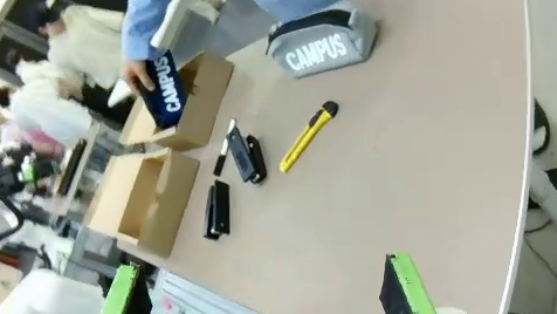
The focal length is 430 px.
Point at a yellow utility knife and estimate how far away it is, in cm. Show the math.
Location: (328, 110)
Endpoints: (280, 167), (335, 102)
Size in pixels = sqrt((335 - 280)^2 + (167 - 102)^2) = 85 px
Real size ≈ 14.5 cm
Depth = focal length * real size / size in pixels = 430 * 14.5 / 85 = 73.4 cm
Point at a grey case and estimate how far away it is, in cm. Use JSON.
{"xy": [328, 40], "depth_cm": 67.6}
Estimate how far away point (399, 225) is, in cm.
48.3
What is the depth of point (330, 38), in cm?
66.8
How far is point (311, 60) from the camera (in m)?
0.737
